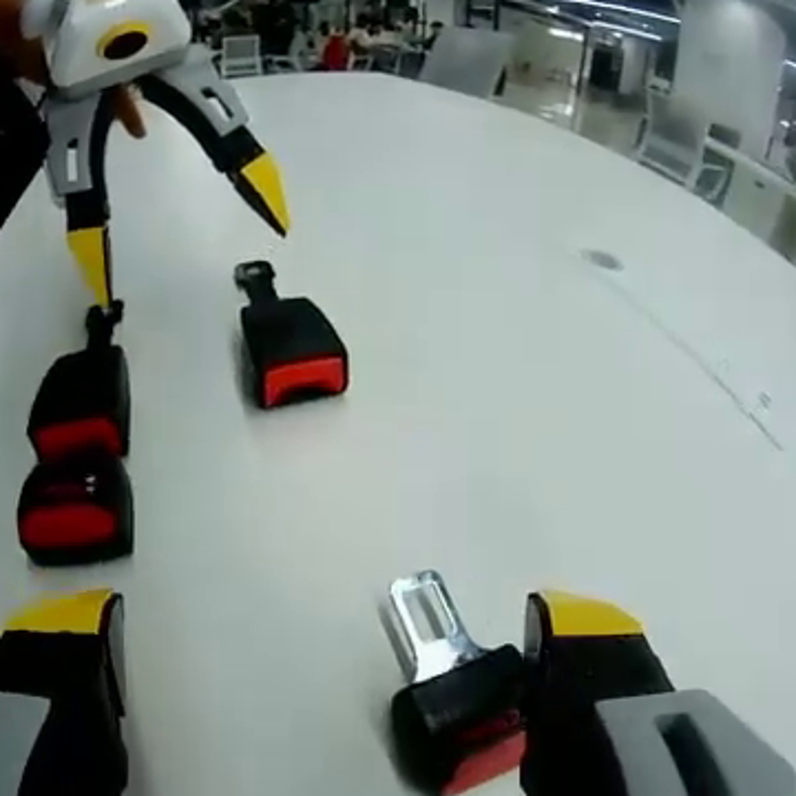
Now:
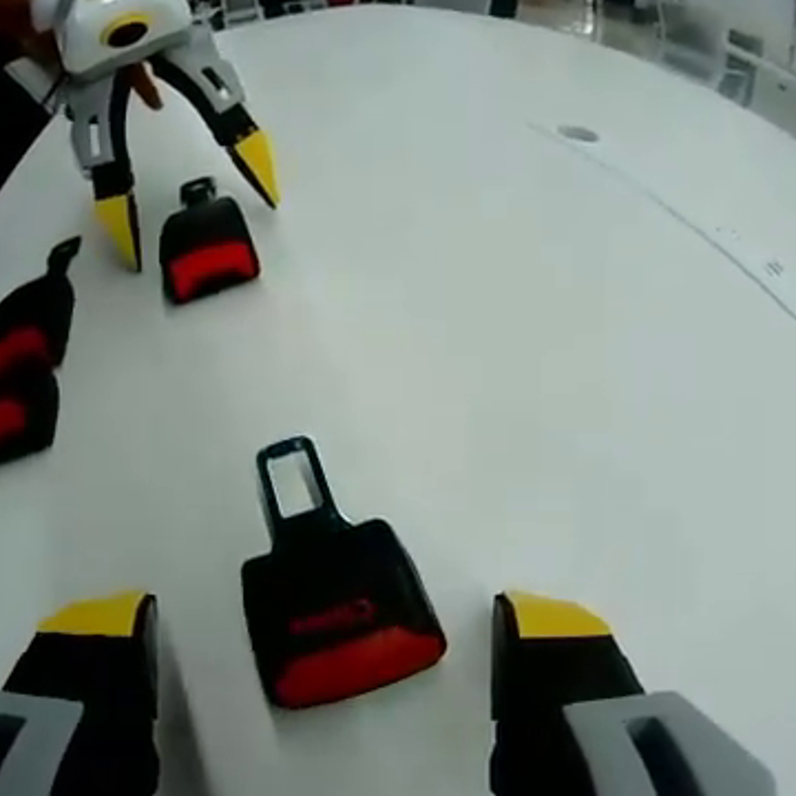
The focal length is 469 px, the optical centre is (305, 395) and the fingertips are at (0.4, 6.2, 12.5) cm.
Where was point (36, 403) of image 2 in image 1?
[117, 508]
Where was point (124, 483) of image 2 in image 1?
[232, 607]
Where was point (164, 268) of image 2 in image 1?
[245, 368]
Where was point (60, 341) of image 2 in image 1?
[125, 429]
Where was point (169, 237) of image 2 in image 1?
[249, 335]
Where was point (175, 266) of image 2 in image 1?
[267, 373]
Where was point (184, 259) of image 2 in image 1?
[277, 367]
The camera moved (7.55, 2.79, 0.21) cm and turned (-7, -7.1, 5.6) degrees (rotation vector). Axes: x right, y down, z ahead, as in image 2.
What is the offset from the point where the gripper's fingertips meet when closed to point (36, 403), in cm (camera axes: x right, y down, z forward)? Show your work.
Match in image 1: (117, 508)
Lens distortion: too large to triangulate
Depth ≈ 19.6 cm
Right of the camera ≈ -12.7 cm
Down from the camera ≈ 0.4 cm
Offset = (right, down, depth) - fingertips = (-12.7, 0.4, 19.6) - (0.4, 6.2, 12.5) = (-13.1, -5.8, 7.1) cm
Between the fingers? no
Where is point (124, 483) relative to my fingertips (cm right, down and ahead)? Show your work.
Match in image 1: (232, 607)
Lens distortion: large, but it mostly cancels out here
Corrected for the turn = (232, 607) rotated by (7, 7.1, -5.6) degrees = (310, 543)
Parallax in x = 310 - 124 = 186 px
Pixels from centre = 310 - 305 = 5 px
Depth = (focal length · move right - pixels from centre · move ahead) / parallax = (469 · 7.55 - 5 · 0.21) / 186 = (3540.95 - 1.05) / 186 = 3539.9 / 186 = 19.0 cm
Right of the camera ≈ -7.8 cm
Down from the camera ≈ 3.8 cm
Offset = (right, down, depth) - fingertips = (-7.8, 3.8, 19.0) - (0.4, 6.2, 12.5) = (-8.2, -2.4, 6.5) cm
Between the fingers? no
